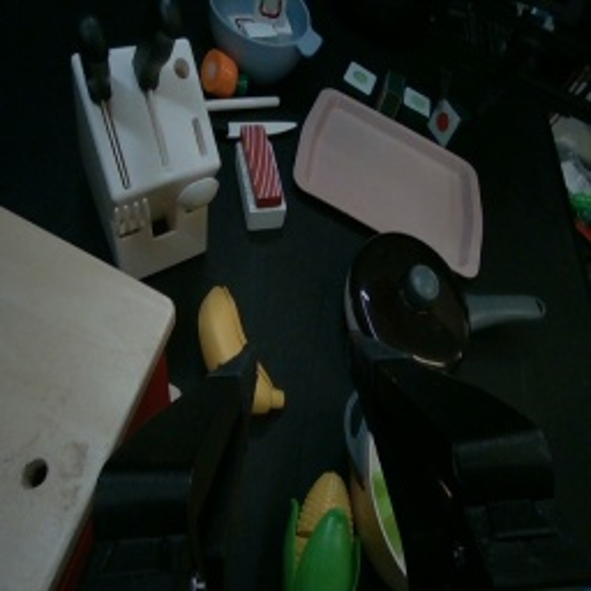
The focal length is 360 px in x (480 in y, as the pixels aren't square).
Q: Is it more than 0.13 m from the camera to the point at column 395, row 395?
A: No.
Q: Is distance camera to the point at column 42, row 165 smaller than 0.2 m?
A: No.
Q: Camera distance of the point at column 45, row 529?
A: 0.135 m.
Q: How far off is the point at column 349, row 458 from whoever took this picture?
A: 0.269 m.
Q: How far away does the point at column 243, row 21 sit from the point where this was shot?
A: 0.483 m.
